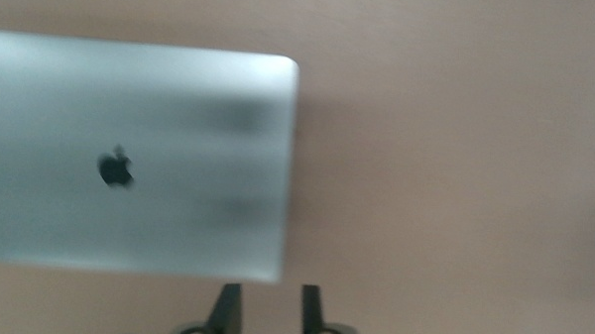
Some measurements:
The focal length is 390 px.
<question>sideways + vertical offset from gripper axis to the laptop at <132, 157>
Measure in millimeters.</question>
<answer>133 mm left, 50 mm up</answer>
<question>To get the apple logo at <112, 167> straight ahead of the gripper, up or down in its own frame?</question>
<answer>up</answer>
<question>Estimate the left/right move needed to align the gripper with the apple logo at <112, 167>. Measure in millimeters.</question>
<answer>152 mm left</answer>
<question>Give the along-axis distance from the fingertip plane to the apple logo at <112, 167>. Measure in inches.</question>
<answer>7.1 in</answer>
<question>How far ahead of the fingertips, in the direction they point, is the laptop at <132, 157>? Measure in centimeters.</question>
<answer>17.9 cm</answer>
